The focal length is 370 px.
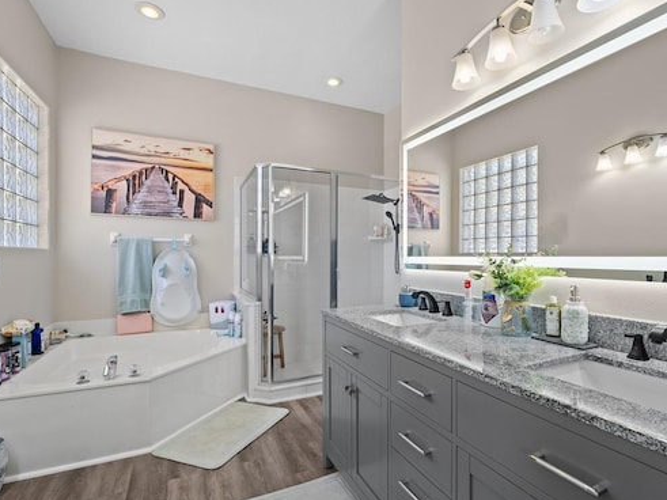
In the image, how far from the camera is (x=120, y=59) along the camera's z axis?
350 cm

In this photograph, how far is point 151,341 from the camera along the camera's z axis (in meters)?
3.42

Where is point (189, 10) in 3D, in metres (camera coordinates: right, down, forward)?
(-1.01, -1.70, 2.75)

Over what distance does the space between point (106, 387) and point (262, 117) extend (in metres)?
2.84

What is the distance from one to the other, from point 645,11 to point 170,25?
9.99 feet

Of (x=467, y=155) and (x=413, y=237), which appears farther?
(x=413, y=237)

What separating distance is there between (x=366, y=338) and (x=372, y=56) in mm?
2631

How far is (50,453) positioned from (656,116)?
10.3 ft

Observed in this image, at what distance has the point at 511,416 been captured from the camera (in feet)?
2.83

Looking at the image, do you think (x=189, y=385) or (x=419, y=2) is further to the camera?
(x=189, y=385)

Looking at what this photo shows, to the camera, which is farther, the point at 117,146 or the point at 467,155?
the point at 117,146

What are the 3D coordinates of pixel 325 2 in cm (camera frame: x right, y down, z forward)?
(-4, -168, 255)

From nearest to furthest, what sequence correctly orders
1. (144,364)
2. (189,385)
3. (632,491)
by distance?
(632,491)
(189,385)
(144,364)

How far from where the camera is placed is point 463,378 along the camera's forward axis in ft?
3.35

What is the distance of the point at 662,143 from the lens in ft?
3.41

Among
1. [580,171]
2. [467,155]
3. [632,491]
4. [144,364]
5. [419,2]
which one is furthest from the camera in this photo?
[144,364]

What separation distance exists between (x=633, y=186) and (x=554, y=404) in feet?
2.65

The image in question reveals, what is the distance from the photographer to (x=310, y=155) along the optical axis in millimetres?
4170

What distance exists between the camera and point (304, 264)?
3.41m

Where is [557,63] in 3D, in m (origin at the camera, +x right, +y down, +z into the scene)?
(0.85, -0.71, 1.35)

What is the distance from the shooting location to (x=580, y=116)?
1295mm

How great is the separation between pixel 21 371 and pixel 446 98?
9.99ft

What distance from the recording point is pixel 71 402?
2.21m
